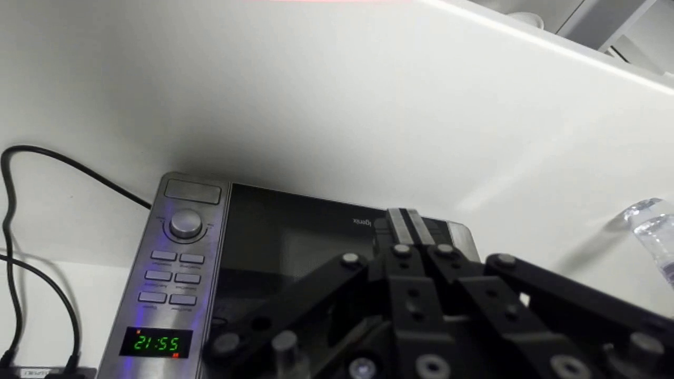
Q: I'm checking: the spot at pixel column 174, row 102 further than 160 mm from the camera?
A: Yes
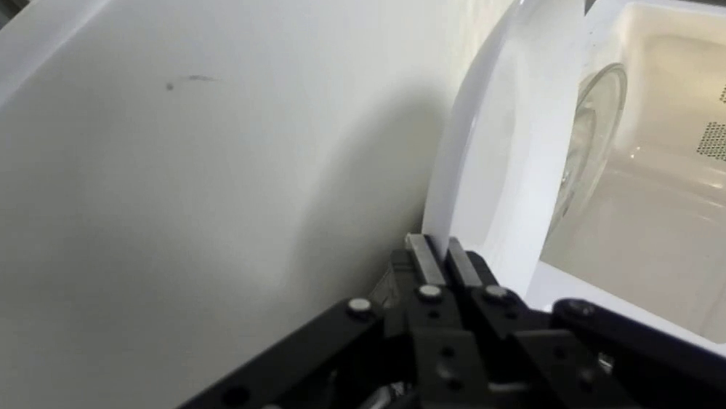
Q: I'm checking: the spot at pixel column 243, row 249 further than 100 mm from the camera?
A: Yes
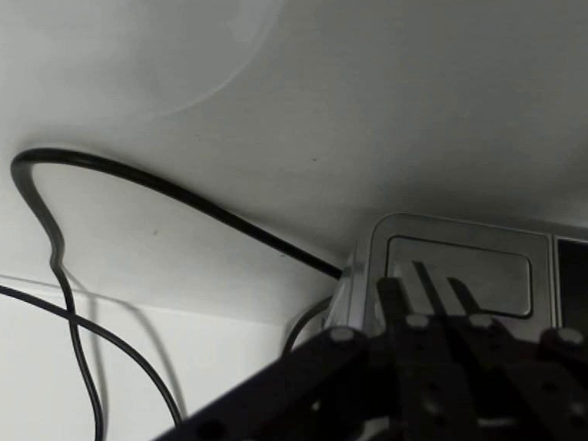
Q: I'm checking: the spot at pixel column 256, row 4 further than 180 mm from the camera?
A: No
